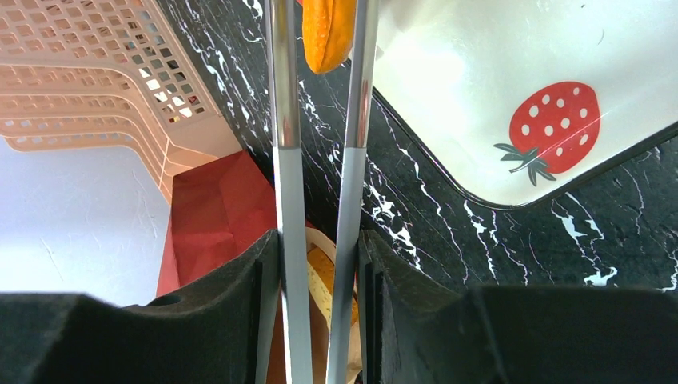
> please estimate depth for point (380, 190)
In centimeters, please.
It's roughly 33.7 centimeters from the lens.
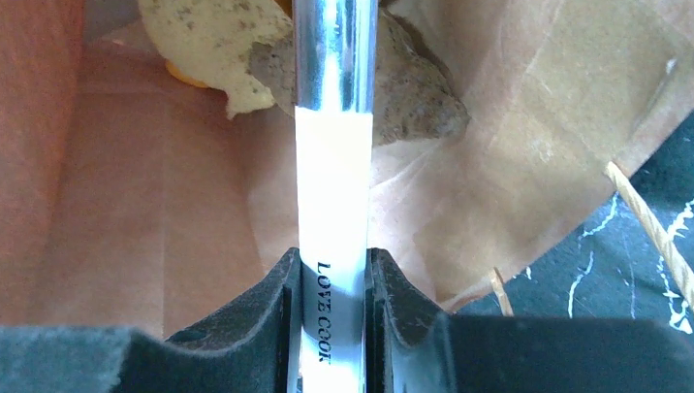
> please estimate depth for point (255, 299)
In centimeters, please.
It's roughly 9.5 centimeters from the lens.
